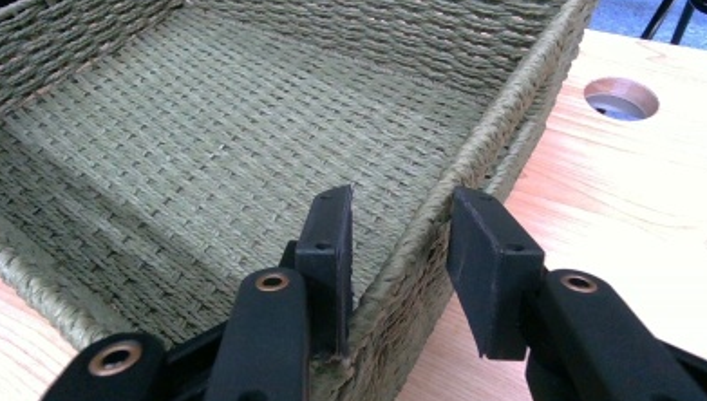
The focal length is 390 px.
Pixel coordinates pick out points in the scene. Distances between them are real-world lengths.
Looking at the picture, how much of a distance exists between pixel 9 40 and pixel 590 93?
43.9cm

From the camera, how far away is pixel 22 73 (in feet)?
1.03

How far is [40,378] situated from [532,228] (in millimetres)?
272

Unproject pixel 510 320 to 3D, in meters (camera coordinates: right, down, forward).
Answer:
(0.030, 0.023, 0.075)

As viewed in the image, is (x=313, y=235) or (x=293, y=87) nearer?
(x=313, y=235)

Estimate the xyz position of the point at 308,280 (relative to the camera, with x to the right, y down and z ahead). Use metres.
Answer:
(-0.009, 0.015, 0.075)

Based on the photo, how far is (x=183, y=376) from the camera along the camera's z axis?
0.203 ft

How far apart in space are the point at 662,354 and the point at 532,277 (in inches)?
0.90

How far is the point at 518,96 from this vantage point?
150 mm

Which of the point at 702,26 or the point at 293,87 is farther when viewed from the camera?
the point at 702,26

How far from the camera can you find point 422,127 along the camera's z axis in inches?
10.82

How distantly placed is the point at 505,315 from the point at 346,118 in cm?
23.0

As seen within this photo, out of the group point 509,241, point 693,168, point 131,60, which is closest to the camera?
point 509,241

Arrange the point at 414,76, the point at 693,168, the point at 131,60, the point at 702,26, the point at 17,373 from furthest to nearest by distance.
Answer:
1. the point at 702,26
2. the point at 131,60
3. the point at 414,76
4. the point at 693,168
5. the point at 17,373

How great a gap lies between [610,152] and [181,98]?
0.31 meters

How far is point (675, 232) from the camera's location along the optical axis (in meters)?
0.21

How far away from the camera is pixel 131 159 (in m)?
0.28

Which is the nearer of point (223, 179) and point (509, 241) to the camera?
point (509, 241)

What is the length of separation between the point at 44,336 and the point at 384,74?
0.28m

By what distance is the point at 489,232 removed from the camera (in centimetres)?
7.9

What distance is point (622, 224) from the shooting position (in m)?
0.22

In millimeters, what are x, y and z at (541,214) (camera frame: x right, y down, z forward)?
(110, 8, 227)

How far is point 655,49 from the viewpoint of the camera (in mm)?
305
